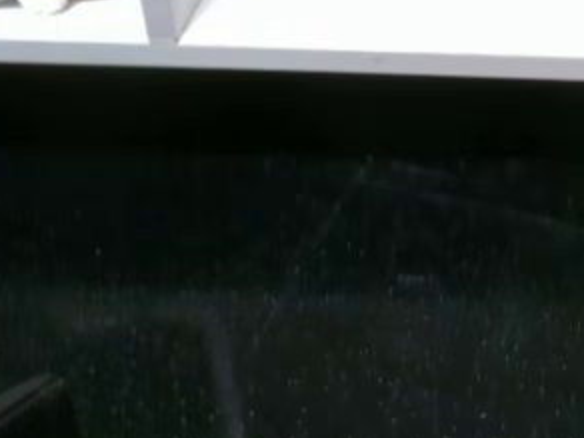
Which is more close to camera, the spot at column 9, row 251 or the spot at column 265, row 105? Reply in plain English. The spot at column 9, row 251 is closest.
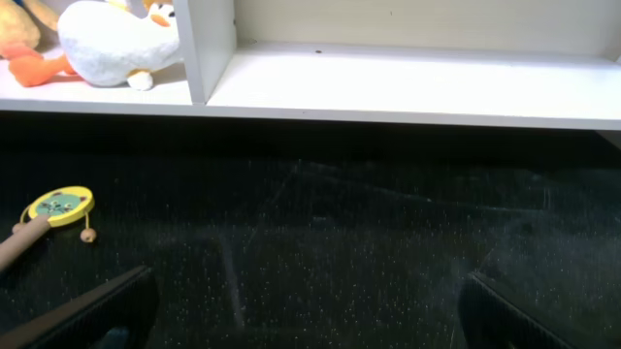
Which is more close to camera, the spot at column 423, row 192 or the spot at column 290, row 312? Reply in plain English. The spot at column 290, row 312 is closest.
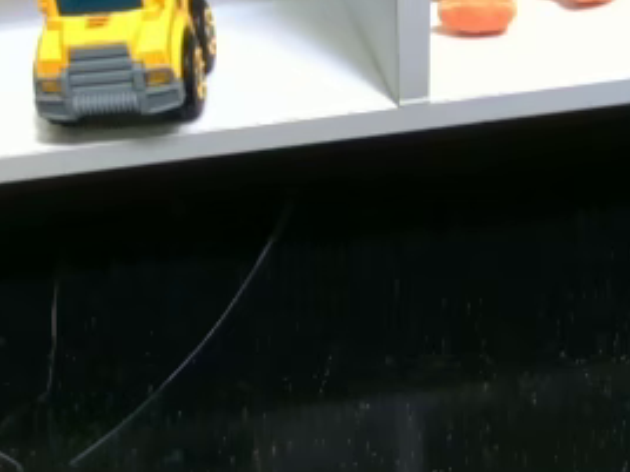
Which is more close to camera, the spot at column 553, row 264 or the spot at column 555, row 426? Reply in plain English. The spot at column 555, row 426 is closest.
